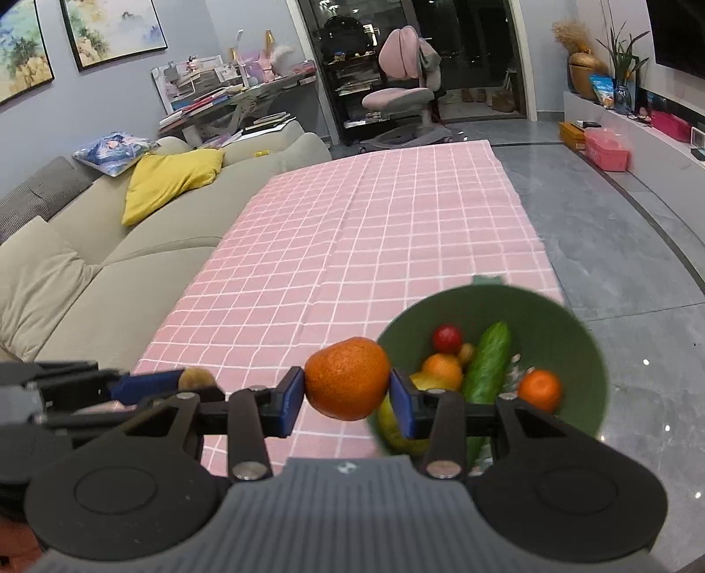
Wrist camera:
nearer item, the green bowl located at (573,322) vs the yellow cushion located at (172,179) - the green bowl
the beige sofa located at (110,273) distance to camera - 32 in
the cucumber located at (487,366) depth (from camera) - 10 in
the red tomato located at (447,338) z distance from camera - 12 in
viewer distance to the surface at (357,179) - 31 in
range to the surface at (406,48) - 64 in
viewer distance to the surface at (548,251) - 39 in
